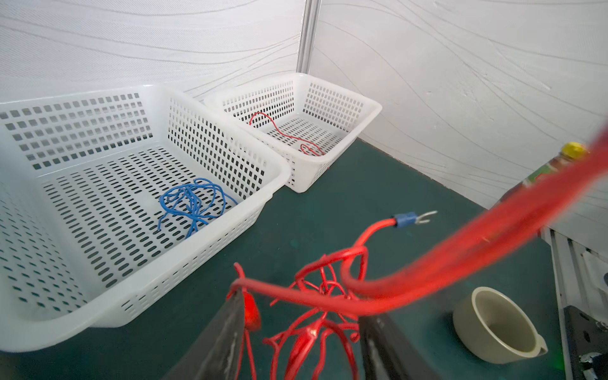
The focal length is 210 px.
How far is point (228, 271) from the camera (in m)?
0.275
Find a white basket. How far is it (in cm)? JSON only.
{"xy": [98, 151], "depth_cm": 36.0}
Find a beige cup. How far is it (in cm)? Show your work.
Location: (488, 330)
Endpoints: (472, 352), (522, 311)
Apparent span = √((522 - 472)² + (352 - 311)²) = 65 px
Actual span ≈ 7.4 cm
Distance = focal length · actual span / apparent span = 210 · 7.4 / 65 = 23.9 cm
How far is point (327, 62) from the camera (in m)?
0.662
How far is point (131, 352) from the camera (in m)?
0.203
